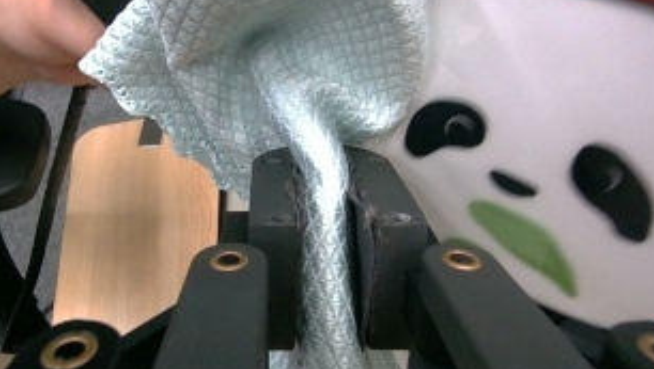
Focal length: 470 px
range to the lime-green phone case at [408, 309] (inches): not in frame
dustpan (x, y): no dustpan in this image
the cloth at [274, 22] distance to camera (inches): 3.2
